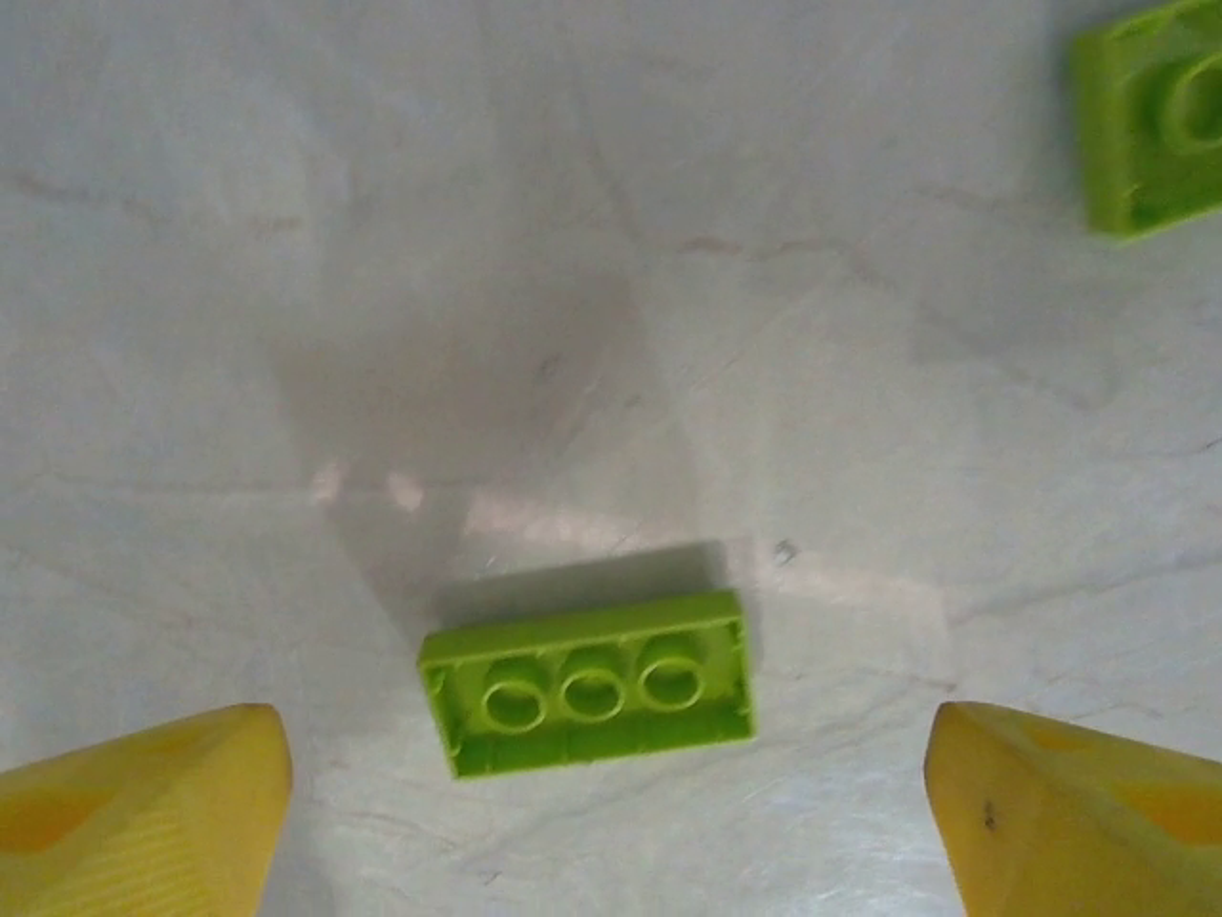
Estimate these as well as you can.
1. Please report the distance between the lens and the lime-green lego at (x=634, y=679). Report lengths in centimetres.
The lime-green lego at (x=634, y=679) sits about 15.4 cm away.
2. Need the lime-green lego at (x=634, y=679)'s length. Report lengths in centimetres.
Maybe 6.4 cm.
